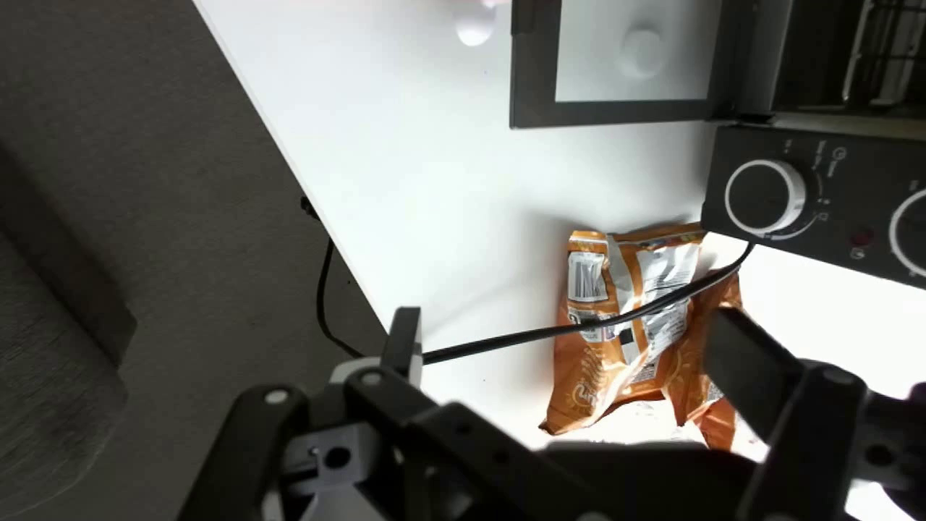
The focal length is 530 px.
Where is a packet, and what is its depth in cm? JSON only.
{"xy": [628, 266], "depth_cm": 34.7}
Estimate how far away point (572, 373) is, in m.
0.348
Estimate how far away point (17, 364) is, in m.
0.560
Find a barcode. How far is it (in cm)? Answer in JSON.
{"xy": [587, 290], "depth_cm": 32.6}
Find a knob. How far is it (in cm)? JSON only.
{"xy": [767, 189], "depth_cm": 30.5}
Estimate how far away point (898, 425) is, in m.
0.111
